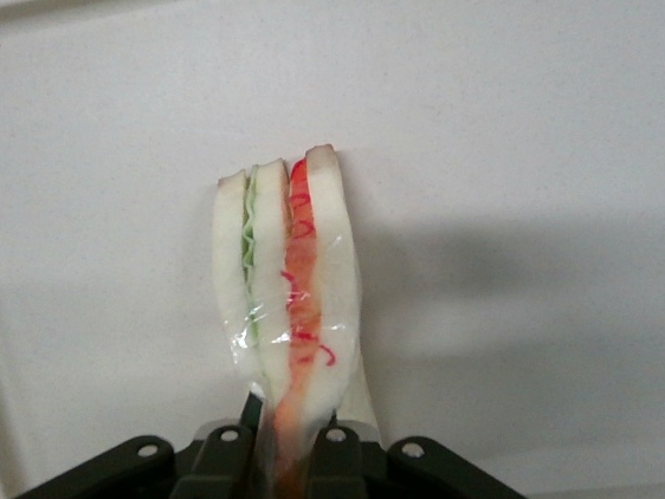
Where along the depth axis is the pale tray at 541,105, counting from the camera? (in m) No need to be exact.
approximately 0.18 metres

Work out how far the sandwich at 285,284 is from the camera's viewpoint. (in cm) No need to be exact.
approximately 14 centimetres

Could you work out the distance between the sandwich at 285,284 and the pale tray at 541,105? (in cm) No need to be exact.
approximately 13 centimetres

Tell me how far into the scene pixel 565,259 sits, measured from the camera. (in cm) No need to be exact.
approximately 19 centimetres

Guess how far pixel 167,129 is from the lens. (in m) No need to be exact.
approximately 0.20 metres

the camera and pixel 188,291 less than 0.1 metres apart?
nope

